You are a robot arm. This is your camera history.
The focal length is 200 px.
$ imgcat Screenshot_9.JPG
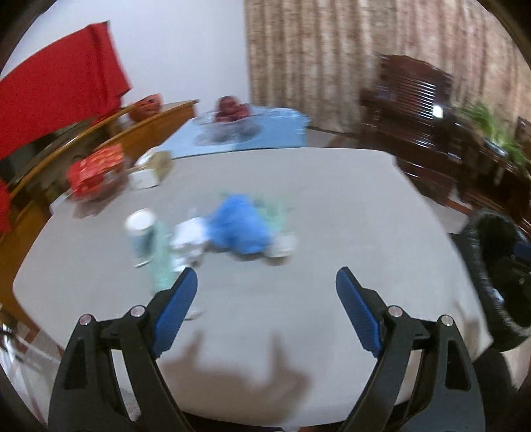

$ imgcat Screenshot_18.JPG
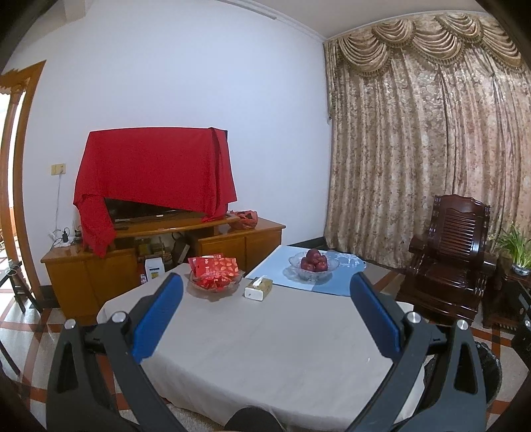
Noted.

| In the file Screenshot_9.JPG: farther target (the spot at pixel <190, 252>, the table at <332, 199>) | the table at <332, 199> |
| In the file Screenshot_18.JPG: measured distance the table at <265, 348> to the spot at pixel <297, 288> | 414 mm |
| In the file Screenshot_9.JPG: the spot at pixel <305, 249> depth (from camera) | 307 mm |
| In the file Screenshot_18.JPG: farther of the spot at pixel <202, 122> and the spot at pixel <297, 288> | the spot at pixel <202, 122> |
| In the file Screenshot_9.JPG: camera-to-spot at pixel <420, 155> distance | 1028 mm |
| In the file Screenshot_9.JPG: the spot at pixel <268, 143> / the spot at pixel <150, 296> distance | 540 mm |
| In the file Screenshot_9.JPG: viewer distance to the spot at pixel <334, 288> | 254 mm |
